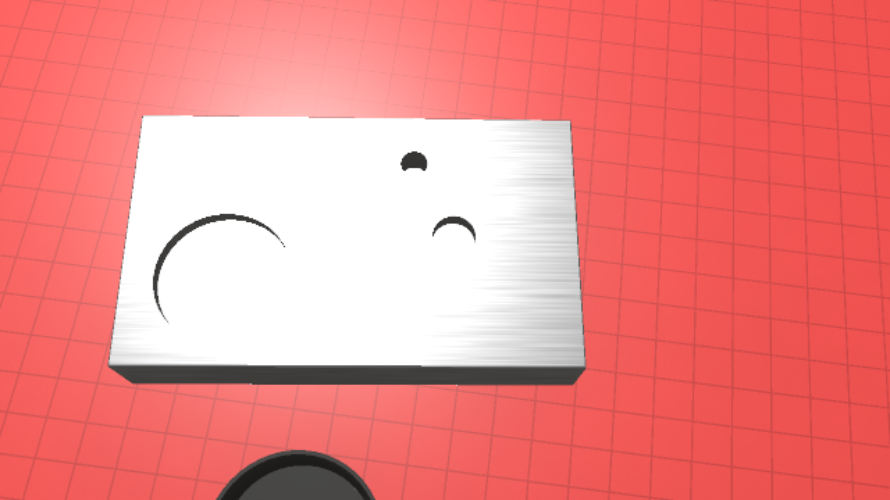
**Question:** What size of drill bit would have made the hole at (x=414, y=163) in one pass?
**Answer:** ~0.01m

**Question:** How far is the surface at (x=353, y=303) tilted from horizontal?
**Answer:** ~0 deg

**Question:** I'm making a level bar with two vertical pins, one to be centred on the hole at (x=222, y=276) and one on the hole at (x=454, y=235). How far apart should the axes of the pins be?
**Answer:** ~0.08m

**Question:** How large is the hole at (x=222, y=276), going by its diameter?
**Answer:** ~0.04m

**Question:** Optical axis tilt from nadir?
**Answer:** ~21 deg

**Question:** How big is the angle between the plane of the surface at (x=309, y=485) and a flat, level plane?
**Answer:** ~0 deg

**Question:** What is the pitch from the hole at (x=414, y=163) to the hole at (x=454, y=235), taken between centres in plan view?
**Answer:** ~0.03m

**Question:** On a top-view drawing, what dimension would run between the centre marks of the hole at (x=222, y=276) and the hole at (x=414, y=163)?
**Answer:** ~0.07m

